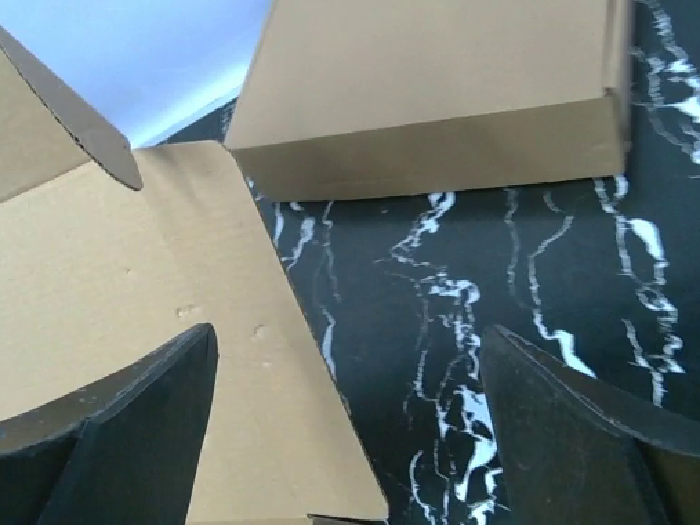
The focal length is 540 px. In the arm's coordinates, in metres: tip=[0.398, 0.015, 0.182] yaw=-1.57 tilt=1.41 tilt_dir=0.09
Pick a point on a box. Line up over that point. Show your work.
Box: at (428, 61)
Going straight down, the gripper lands at: (514, 445)
Offset right in the picture ≈ 0.001 m
Offset up in the picture ≈ 0.210 m
Picture right, in the arm's axes = (cos(yaw), sin(yaw)) = (cos(-1.57), sin(-1.57)) = (0.001, -1.000)
Picture up, in the arm's axes = (-sin(yaw), cos(yaw)) = (1.000, 0.001)
Move = offset right * picture right + offset up * picture up = 0.001 * (0.001, -1.000) + 0.210 * (1.000, 0.001) = (0.210, -0.001) m
Goal = tip + move = (0.398, 0.015) + (0.210, -0.001) = (0.608, 0.014) m
Distance to move = sqrt(0.210^2 + (-0.001)^2) = 0.210 m
Already lined up (within 0.02 m)? 0.210 >= 0.02, so no
